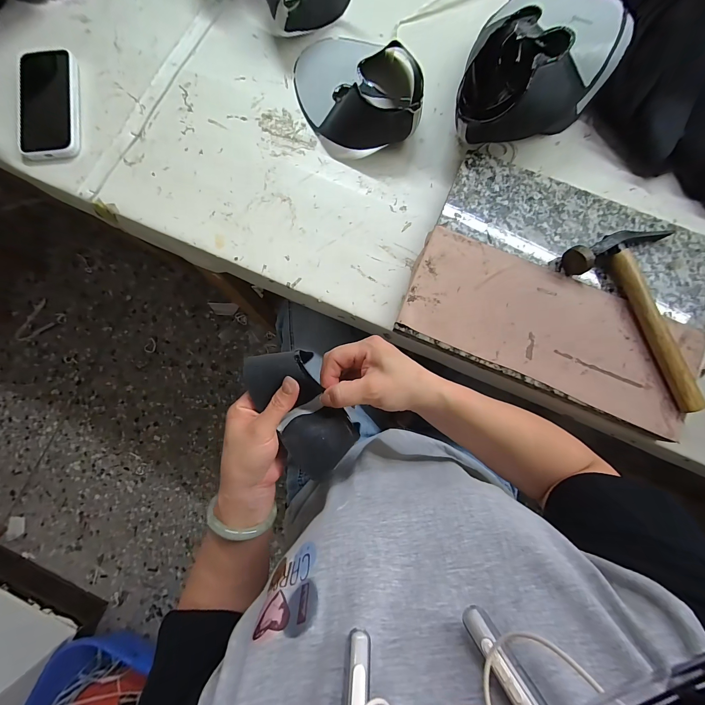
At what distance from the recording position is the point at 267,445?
0.290 m

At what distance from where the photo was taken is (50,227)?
1167mm

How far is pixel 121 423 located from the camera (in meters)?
1.113

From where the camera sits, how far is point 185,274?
1.168 metres

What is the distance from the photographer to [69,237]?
1.170 meters

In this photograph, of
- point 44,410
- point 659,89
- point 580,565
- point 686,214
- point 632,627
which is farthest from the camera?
point 44,410

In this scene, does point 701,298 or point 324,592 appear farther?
point 701,298

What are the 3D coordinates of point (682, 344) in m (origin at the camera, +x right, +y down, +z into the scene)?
(0.426, -0.010, 0.397)

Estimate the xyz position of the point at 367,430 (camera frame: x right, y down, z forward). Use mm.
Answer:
(26, 136, 535)

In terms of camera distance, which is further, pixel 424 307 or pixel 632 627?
pixel 424 307

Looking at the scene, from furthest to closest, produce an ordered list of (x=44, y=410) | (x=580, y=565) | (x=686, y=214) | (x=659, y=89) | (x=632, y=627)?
(x=44, y=410) > (x=686, y=214) > (x=659, y=89) > (x=580, y=565) > (x=632, y=627)

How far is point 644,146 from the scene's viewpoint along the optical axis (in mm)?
425

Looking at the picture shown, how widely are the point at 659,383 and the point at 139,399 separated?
138.4 centimetres

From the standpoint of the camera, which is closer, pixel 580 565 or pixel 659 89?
pixel 580 565

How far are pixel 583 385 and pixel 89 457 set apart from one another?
1.458 m

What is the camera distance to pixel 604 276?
0.404 meters

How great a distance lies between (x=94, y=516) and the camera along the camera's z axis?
1.072m

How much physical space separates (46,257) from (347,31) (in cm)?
135.4

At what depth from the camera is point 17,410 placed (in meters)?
1.119

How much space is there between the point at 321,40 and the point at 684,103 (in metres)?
0.510

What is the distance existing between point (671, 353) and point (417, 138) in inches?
17.34

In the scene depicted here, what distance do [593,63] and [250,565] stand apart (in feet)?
2.249

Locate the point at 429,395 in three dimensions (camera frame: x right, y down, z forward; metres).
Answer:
(0.074, 0.041, 0.293)
